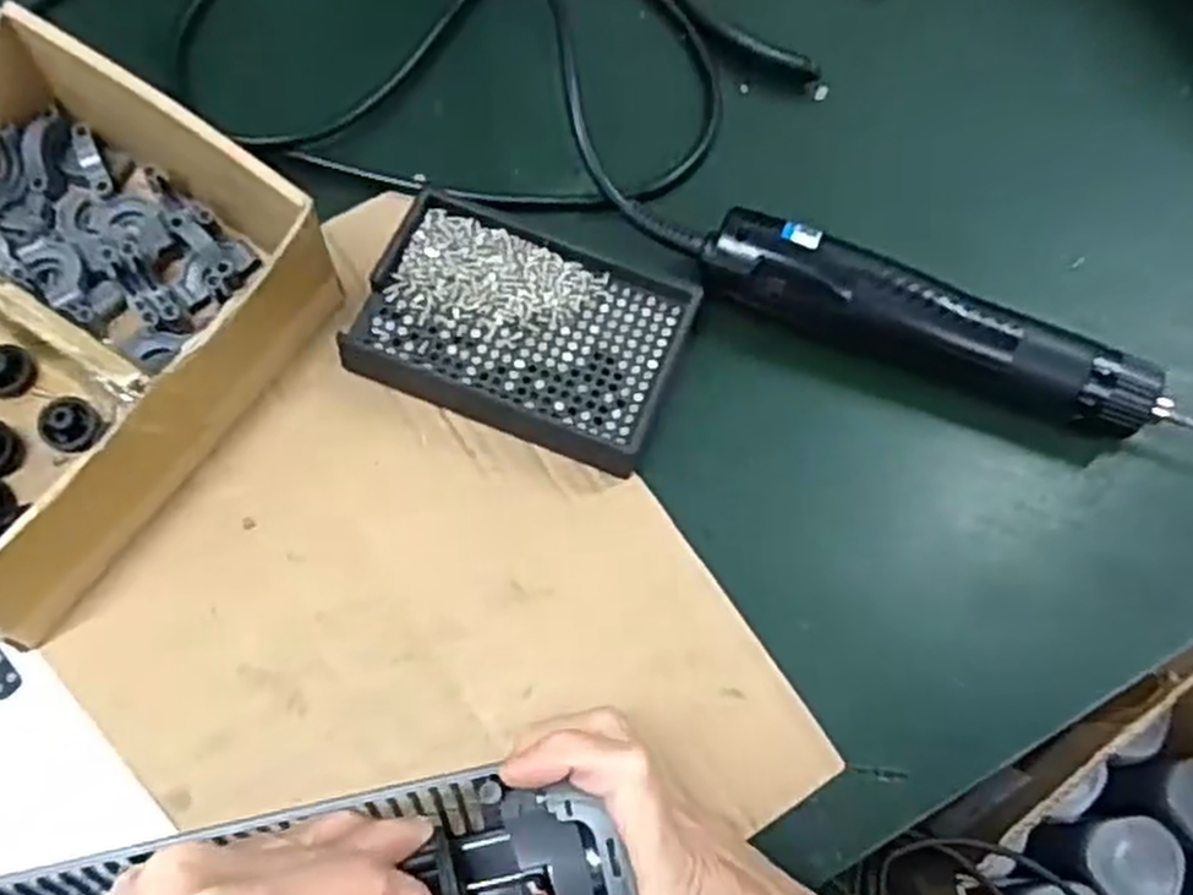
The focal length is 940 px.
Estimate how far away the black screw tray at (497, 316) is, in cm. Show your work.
Edges: (371, 271), (666, 386)
Actual size ~ 13.9 cm
Size in pixels = sqrt((666 - 371)**2 + (386 - 271)**2) = 317 px
Distance from the camera = focal length * actual size / size in pixels = 940 * 13.9 / 317 = 41.2 cm
